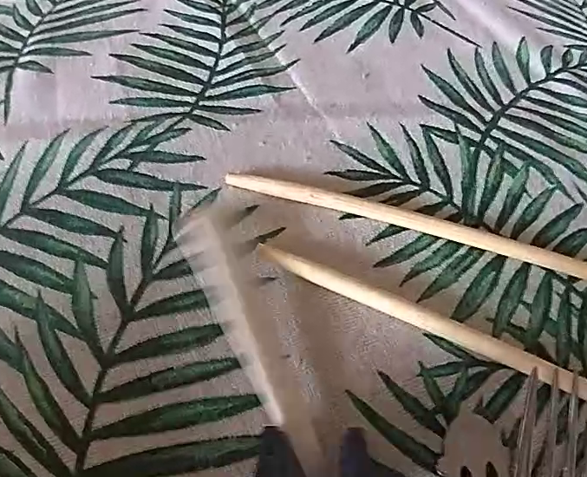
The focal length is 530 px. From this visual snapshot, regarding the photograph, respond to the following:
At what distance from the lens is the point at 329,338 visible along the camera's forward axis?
0.14 metres

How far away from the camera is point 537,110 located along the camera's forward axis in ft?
0.65

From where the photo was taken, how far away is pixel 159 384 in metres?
0.13

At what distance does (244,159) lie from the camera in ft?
0.58

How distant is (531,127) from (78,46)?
0.646 feet

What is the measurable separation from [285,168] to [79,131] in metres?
0.08

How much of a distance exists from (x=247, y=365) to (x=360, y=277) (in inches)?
1.62

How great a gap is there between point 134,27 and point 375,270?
16.3cm

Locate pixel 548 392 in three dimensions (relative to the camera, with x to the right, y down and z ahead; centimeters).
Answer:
(7.1, 4.1, 13.2)

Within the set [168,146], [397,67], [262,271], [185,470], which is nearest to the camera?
[185,470]

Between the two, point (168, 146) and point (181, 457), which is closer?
point (181, 457)

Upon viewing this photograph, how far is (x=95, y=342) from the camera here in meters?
0.14

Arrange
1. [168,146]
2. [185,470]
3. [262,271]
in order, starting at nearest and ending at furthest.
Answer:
1. [185,470]
2. [262,271]
3. [168,146]

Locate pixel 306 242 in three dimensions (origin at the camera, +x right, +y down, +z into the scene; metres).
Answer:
(0.004, 0.001, 0.159)

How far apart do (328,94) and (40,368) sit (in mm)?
138

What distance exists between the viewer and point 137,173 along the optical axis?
0.17m

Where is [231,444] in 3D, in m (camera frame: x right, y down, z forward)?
(-0.016, 0.051, 0.125)

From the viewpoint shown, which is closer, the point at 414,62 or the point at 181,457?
the point at 181,457

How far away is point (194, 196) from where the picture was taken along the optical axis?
0.17m

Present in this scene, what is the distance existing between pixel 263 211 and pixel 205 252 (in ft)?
0.07

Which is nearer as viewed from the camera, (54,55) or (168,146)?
(168,146)

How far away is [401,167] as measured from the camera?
177 millimetres

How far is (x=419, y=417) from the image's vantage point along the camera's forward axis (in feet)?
0.42
